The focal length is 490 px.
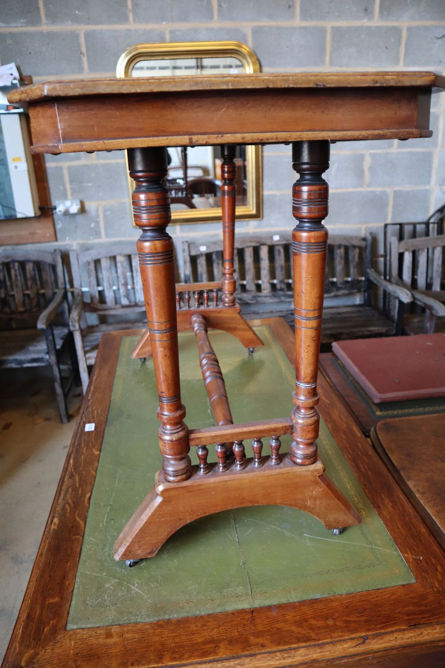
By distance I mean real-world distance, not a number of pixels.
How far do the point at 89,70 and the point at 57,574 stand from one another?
304cm

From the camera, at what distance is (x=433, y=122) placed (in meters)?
3.47

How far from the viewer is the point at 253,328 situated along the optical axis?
100 inches

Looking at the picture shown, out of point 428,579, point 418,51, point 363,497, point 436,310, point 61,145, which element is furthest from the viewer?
point 418,51

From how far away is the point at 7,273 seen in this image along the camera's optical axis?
3395 mm

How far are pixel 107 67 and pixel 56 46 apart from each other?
0.32 metres

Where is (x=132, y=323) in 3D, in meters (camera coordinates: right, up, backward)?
(-0.62, 0.07, -3.35)

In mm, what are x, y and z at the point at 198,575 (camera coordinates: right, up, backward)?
(-53, -526, -1061)

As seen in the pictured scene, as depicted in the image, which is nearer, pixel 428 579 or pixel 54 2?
pixel 428 579

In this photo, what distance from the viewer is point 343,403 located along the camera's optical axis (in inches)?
68.2

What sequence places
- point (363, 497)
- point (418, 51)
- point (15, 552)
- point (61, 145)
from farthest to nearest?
point (418, 51)
point (15, 552)
point (363, 497)
point (61, 145)

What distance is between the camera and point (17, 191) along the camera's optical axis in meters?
3.18

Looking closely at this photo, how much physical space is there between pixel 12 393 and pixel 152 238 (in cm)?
294

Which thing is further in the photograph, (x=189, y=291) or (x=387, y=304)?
(x=387, y=304)

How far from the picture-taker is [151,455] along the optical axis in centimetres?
150

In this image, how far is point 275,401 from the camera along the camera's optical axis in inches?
70.4

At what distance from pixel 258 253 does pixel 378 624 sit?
2916 millimetres

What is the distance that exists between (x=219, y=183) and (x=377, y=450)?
2.47 meters

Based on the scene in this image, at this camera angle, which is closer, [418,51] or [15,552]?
[15,552]

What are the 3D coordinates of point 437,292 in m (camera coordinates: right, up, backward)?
(1.48, 0.29, -3.35)

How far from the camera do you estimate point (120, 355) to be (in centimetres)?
231

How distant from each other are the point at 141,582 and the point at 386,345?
1.51m

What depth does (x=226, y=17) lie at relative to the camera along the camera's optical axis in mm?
3094
